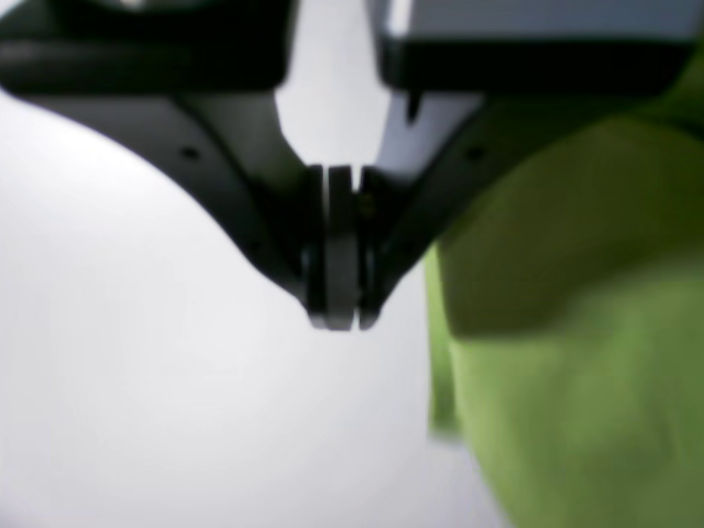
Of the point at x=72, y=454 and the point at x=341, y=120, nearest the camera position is the point at x=341, y=120.
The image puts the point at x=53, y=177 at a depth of 19.2 centimeters.
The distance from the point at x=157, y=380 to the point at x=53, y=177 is 11.5 centimeters.
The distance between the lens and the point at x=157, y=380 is 19.9 centimeters.
